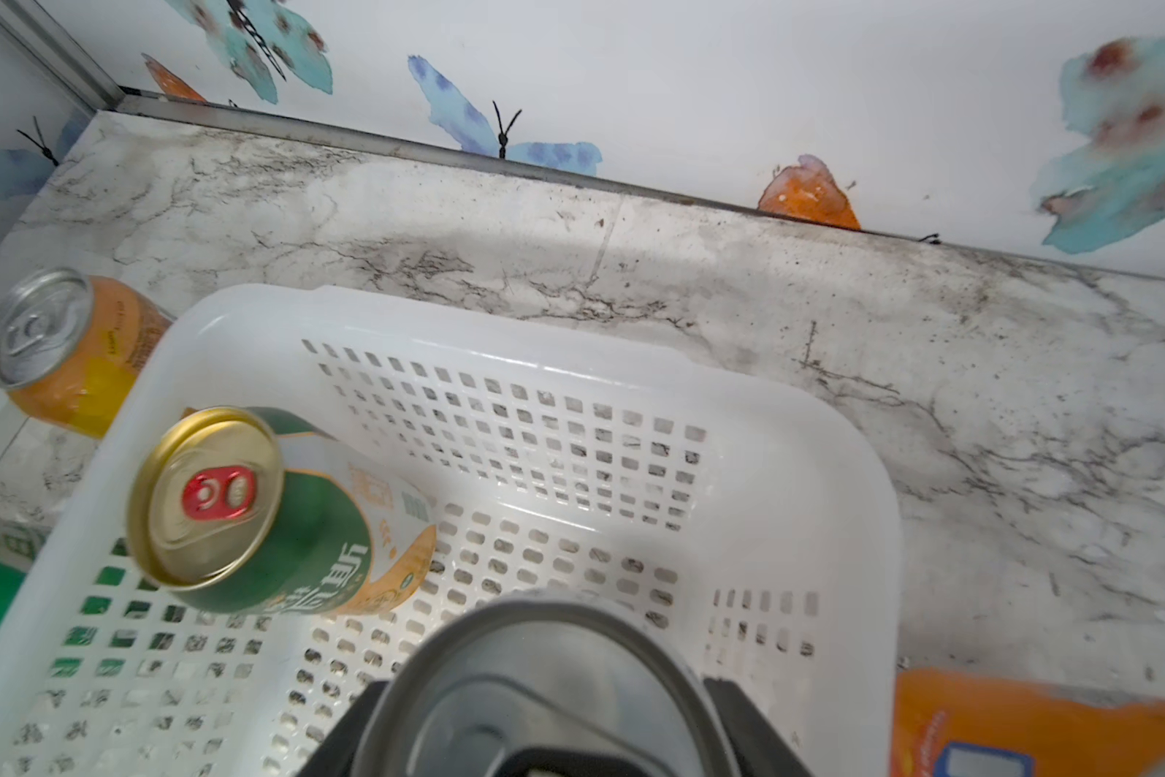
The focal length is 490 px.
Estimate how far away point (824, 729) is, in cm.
11.7
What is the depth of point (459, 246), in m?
0.321
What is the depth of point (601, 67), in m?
0.268
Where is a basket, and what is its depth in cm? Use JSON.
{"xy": [624, 473], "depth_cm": 19.4}
